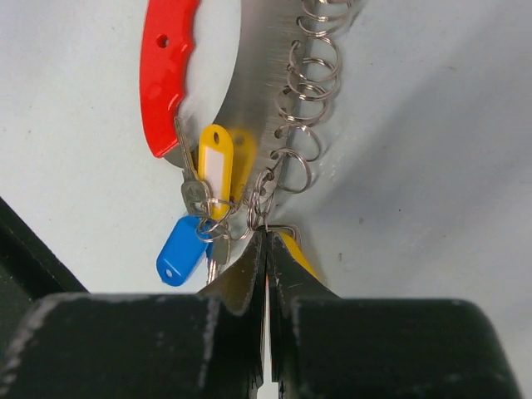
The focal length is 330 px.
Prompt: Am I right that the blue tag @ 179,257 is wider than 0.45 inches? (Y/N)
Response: Y.

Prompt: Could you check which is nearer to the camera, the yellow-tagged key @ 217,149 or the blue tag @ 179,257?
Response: yellow-tagged key

